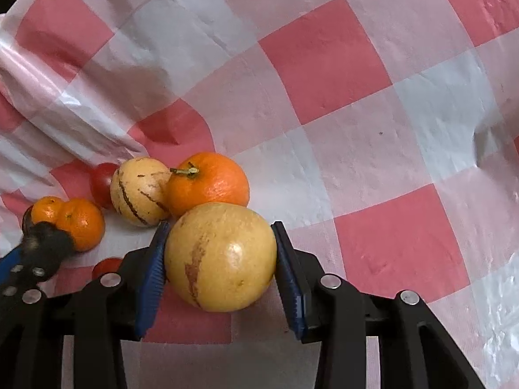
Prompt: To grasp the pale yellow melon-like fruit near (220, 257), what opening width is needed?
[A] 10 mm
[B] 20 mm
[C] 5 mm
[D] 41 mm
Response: D

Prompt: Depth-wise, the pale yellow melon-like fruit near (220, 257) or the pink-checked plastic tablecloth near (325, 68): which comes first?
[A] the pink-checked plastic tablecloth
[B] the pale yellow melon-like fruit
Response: B

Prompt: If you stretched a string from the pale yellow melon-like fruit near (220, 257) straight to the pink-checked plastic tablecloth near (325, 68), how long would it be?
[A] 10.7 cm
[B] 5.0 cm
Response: A

